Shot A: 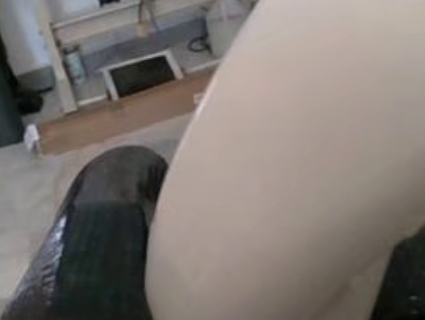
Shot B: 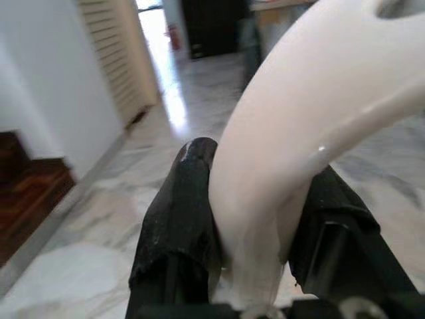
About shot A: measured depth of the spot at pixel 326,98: 7 cm
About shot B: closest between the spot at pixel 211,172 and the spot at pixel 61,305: The spot at pixel 211,172
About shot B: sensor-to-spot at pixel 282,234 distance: 6 cm
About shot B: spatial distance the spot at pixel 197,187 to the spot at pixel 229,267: 2 cm
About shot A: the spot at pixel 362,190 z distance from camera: 7 cm
